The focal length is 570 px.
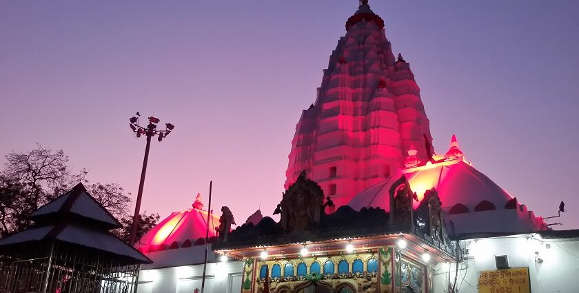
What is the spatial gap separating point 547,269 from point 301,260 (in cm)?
808

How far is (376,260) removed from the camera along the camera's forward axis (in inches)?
695

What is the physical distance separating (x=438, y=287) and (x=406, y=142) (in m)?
19.1

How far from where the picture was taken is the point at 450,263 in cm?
1969

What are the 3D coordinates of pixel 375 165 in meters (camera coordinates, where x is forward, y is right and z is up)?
(35.91, 5.45, -1.23)

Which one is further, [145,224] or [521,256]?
[145,224]

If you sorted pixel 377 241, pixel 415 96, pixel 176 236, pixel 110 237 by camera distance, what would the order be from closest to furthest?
pixel 377 241, pixel 110 237, pixel 176 236, pixel 415 96

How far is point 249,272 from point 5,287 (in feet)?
29.1

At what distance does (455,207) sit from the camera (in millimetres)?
22453

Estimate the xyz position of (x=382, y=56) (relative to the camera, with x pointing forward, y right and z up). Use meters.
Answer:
(43.19, 7.14, 6.90)

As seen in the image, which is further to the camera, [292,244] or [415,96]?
[415,96]

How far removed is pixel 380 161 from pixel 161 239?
46.8 ft

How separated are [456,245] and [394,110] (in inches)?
789

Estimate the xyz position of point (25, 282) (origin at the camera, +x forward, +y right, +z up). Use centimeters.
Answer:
(1981, -924, -476)

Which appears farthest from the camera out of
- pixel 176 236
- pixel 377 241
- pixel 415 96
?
pixel 415 96

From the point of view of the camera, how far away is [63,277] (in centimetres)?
1991

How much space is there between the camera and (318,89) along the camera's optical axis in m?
45.5

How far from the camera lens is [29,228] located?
2089cm

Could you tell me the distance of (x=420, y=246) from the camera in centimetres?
1780

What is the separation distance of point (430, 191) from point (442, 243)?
1.70m

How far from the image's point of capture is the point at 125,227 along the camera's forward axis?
40125mm

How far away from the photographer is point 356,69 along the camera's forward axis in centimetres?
4153

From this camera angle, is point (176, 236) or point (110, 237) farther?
point (176, 236)
